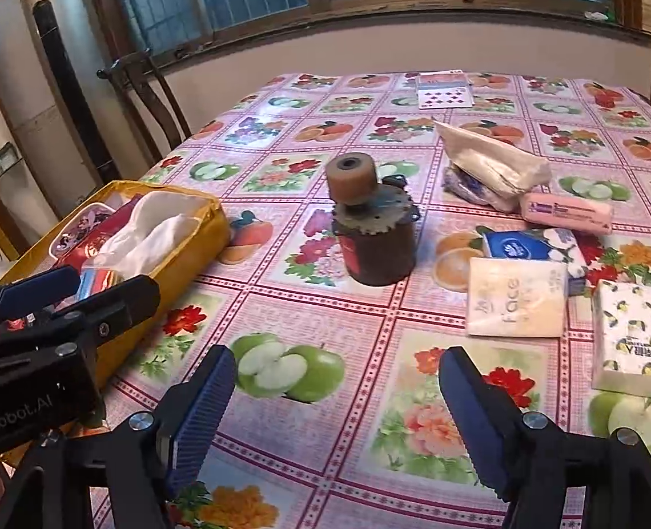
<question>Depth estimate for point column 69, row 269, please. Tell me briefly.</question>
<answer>Roughly 16.6 centimetres from the viewpoint.</answer>
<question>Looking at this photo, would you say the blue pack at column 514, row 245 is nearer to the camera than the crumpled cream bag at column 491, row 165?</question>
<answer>yes</answer>
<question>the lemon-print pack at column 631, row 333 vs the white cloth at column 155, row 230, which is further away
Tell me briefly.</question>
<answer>The white cloth is deeper.</answer>
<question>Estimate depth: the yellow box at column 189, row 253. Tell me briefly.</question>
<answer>29.2 centimetres.</answer>
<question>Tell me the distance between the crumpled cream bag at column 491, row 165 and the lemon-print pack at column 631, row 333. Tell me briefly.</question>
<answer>Looks like 17.8 centimetres.</answer>
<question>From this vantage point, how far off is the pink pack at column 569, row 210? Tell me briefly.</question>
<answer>That's 21.7 centimetres.</answer>
